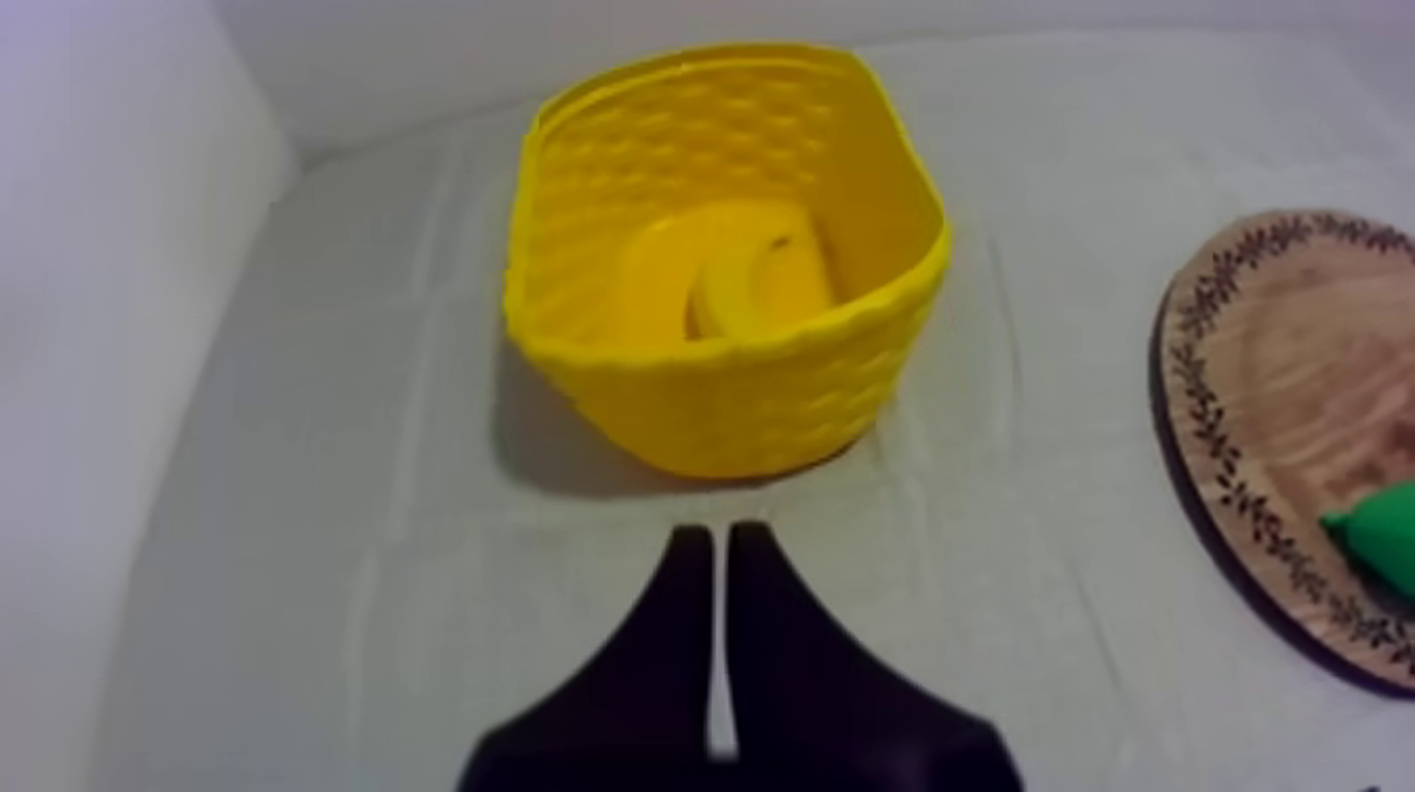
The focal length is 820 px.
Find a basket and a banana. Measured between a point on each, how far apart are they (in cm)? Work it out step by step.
Basket: at (719, 401), depth ≈ 33.2 cm
Banana: at (761, 285), depth ≈ 47.1 cm
Difference in the image plane ≈ 7.2 cm
Depth difference = 47.1 − 33.2 = 13.9 cm
Distance = √(difference in the image plane² + depth difference²) = √(7.2² + 13.9²) = 15.7 cm
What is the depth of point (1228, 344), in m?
0.387
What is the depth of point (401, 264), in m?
0.559
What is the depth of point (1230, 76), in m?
0.550
